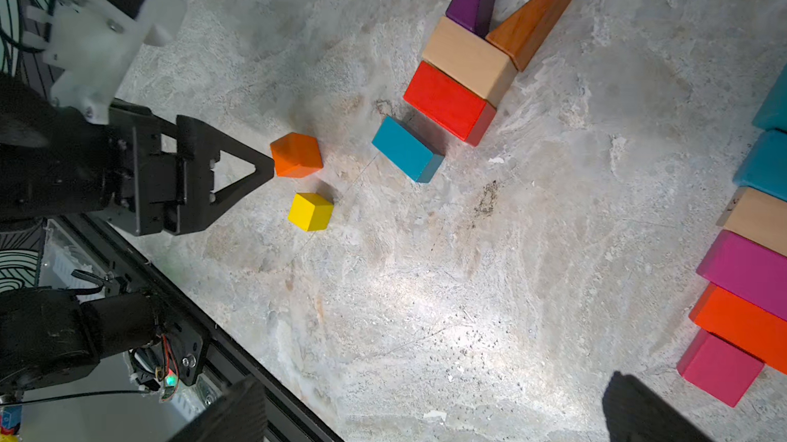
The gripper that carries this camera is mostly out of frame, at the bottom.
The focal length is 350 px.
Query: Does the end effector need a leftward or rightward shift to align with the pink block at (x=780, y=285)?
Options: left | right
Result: right
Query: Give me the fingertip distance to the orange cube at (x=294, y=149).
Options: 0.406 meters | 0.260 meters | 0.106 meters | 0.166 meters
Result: 0.260 meters
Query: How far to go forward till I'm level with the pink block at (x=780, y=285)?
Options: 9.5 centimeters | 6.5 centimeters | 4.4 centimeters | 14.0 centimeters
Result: 9.5 centimeters
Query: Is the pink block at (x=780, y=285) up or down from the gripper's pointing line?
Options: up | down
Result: down
